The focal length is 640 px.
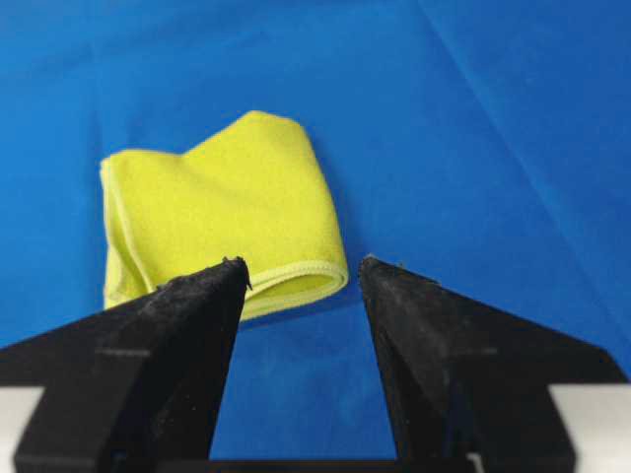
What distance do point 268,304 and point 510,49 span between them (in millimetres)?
297

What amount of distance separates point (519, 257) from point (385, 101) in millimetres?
169

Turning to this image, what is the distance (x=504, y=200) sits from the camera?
1.354ft

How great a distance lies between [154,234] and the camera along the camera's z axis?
403mm

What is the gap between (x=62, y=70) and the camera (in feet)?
1.819

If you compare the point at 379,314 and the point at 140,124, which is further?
the point at 140,124

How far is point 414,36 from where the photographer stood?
1.744 feet

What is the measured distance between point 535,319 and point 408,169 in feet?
0.449

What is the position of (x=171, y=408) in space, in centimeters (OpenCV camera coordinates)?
(-2.6, 3.1, 12.0)

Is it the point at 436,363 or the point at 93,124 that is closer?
the point at 436,363

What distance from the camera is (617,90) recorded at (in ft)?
1.527

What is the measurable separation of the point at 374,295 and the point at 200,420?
4.5 cm

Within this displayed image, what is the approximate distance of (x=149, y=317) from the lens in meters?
0.105

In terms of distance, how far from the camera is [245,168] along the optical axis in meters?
0.429

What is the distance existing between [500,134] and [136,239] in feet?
0.846

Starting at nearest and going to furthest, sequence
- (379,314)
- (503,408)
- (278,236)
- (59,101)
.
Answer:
(503,408) → (379,314) → (278,236) → (59,101)

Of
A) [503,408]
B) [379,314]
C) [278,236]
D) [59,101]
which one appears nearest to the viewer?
[503,408]

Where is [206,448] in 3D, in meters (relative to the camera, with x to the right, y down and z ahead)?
(-0.020, 0.039, 0.123)

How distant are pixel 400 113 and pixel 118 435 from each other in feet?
1.390

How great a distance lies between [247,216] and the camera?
0.403m

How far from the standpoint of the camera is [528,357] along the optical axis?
8.5cm

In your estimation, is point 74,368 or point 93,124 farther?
point 93,124

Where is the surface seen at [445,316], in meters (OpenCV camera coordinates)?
(0.022, 0.012, 0.104)
